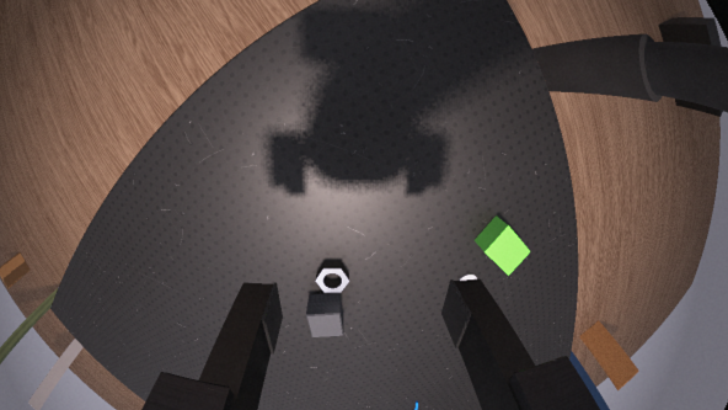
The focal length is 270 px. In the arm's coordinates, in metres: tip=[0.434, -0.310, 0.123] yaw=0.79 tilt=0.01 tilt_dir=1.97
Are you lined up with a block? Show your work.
Block: pixel (325, 315)
Where the gripper would land: (353, 208)
Offset right in the picture ~ -0.024 m
Offset up in the picture ~ -0.089 m
Picture right, in the arm's axes = (cos(yaw), sin(yaw)) = (cos(0.79), sin(0.79)) = (0.704, 0.710)
Picture up, in the arm's axes = (-sin(yaw), cos(yaw)) = (-0.710, 0.704)
Move = offset right * picture right + offset up * picture up = -0.024 * (0.704, 0.710) + (-0.089) * (-0.710, 0.704) = (0.046, -0.080) m
Goal = tip + move = (0.434, -0.310) + (0.046, -0.080) = (0.480, -0.390) m
Length of the move = sqrt(0.046**2 + (-0.080)**2) = 0.092 m
Lined up (within 0.02 m)? 0.092 >= 0.02, so no
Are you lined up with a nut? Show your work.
Nut: pixel (332, 283)
Where the gripper would land: (353, 208)
Offset right in the picture ~ -0.018 m
Offset up in the picture ~ -0.071 m
Picture right, in the arm's axes = (cos(yaw), sin(yaw)) = (cos(0.79), sin(0.79)) = (0.704, 0.710)
Picture up, in the arm's axes = (-sin(yaw), cos(yaw)) = (-0.710, 0.704)
Move = offset right * picture right + offset up * picture up = -0.018 * (0.704, 0.710) + (-0.071) * (-0.710, 0.704) = (0.038, -0.063) m
Goal = tip + move = (0.434, -0.310) + (0.038, -0.063) = (0.472, -0.373) m
Length of the move = sqrt(0.038**2 + (-0.063)**2) = 0.074 m
Lined up (within 0.02 m)? 0.074 >= 0.02, so no
